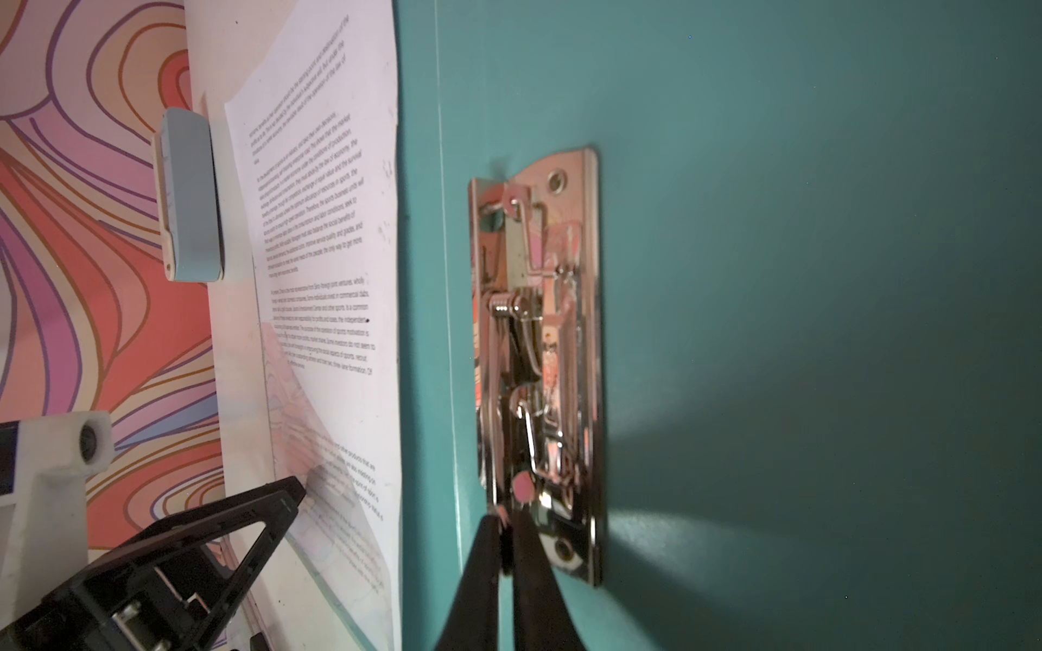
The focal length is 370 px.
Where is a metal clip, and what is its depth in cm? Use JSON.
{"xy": [533, 215], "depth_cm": 9.2}
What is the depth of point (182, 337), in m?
0.478
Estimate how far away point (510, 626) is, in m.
0.113
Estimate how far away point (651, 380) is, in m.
0.078
